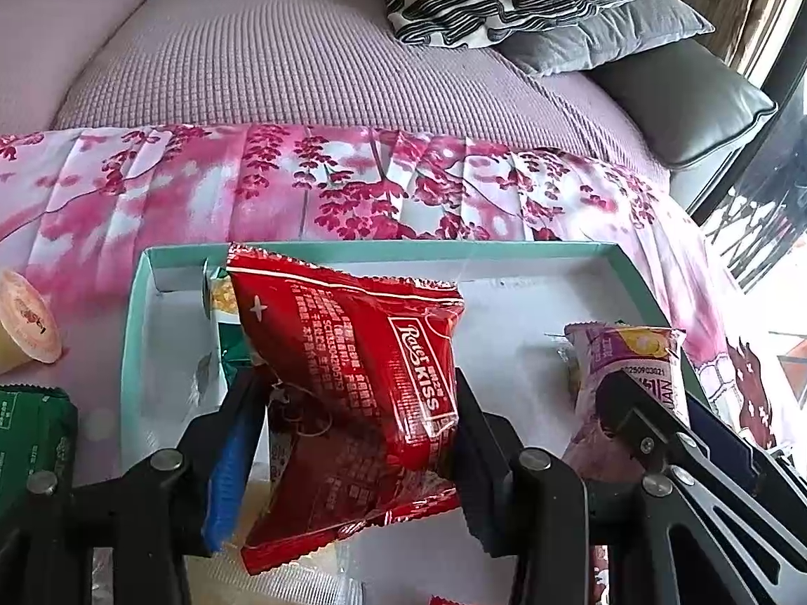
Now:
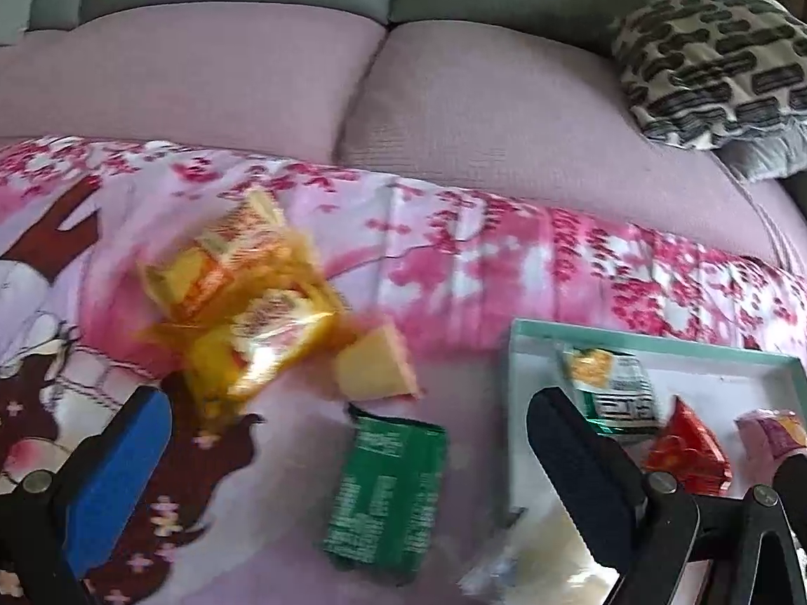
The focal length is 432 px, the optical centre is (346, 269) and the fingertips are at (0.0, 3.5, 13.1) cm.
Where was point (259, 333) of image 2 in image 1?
out of view
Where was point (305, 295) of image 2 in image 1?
out of view
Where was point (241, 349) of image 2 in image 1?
out of view
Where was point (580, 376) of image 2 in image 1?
[222, 305]
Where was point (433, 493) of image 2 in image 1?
[40, 470]
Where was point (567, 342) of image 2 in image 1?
[219, 266]
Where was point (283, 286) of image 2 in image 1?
out of view
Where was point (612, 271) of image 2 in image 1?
[325, 178]
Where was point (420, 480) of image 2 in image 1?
[31, 454]
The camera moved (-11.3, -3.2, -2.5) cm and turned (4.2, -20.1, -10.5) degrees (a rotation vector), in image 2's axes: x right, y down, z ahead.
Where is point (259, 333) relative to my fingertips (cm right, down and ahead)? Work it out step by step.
Match in image 1: out of view, so can't triangulate
Depth by eye ~ 19.1 cm
Right of the camera = (x - centre x) * depth / focal length = (259 - 346) * 19.1 / 432 = -3.8 cm
Down from the camera = (y - centre y) * depth / focal length = (333 - 269) * 19.1 / 432 = 2.8 cm
From the fingertips = (right, down, depth) - fingertips = (-3.8, 2.8, 19.1) - (0.0, 3.5, 13.1) = (-3.8, -0.7, 6.0) cm
If I closed now, would that point be between the fingertips? no
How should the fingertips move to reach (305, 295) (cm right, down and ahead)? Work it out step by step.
Match in image 1: out of view, so can't triangulate
Depth by eye ~ 20.9 cm
Right of the camera = (x - centre x) * depth / focal length = (305 - 346) * 20.9 / 432 = -2.0 cm
Down from the camera = (y - centre y) * depth / focal length = (295 - 269) * 20.9 / 432 = 1.3 cm
From the fingertips = (right, down, depth) - fingertips = (-2.0, 1.3, 20.9) - (0.0, 3.5, 13.1) = (-2.0, -2.2, 7.8) cm
If I closed now, would that point be between the fingertips? no
